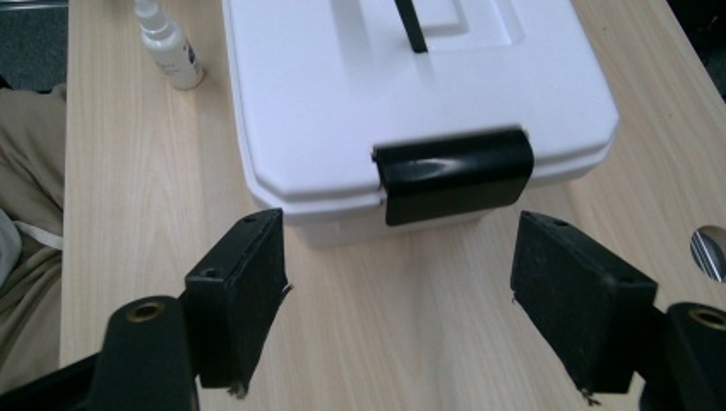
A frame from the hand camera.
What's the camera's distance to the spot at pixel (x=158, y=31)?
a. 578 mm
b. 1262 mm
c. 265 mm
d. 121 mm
c
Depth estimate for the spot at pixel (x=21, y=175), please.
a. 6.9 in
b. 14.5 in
b
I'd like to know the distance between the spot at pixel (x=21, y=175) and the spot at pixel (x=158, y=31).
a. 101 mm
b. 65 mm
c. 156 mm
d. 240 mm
d
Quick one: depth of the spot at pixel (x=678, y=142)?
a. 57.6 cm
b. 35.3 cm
b
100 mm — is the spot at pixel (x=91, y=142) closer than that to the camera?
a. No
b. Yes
a
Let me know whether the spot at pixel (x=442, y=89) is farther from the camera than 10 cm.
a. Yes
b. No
a
